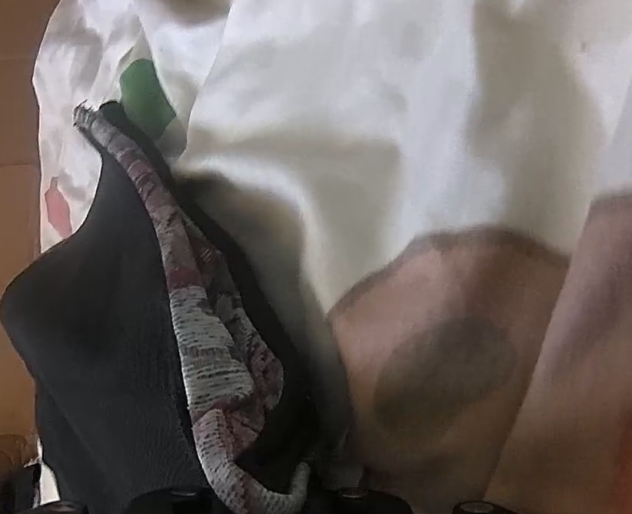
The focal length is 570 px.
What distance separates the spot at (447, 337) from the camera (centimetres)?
Around 10.9 centimetres.
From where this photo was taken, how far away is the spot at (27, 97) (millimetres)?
The spot at (27, 97) sits about 488 millimetres away.
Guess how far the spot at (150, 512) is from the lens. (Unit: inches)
I'd say 3.3 inches.
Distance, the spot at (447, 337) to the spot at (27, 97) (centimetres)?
Close to 51.4 centimetres.
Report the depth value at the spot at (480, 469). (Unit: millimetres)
Roughly 106 millimetres from the viewpoint.
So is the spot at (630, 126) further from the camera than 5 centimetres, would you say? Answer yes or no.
yes
